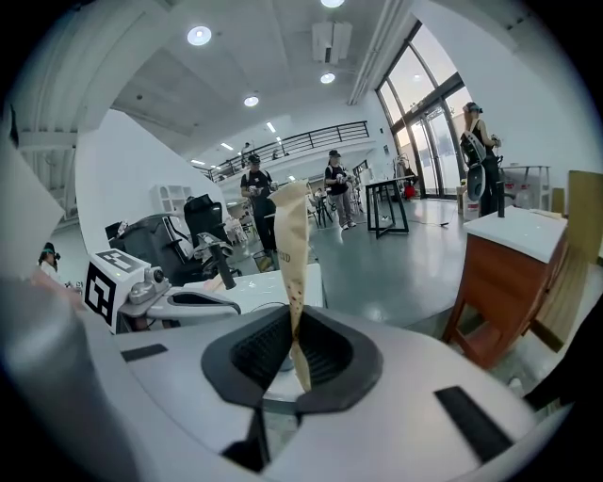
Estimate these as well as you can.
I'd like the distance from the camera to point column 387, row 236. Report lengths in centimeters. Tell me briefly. In this image, the depth of point column 387, row 236 is roughly 178.7 centimeters.
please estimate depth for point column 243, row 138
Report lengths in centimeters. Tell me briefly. From where the picture was taken, point column 243, row 138 is about 535.3 centimeters away.
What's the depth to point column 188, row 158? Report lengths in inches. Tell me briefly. The estimated depth of point column 188, row 158 from the camera is 214.9 inches.
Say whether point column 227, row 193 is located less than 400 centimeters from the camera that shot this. no
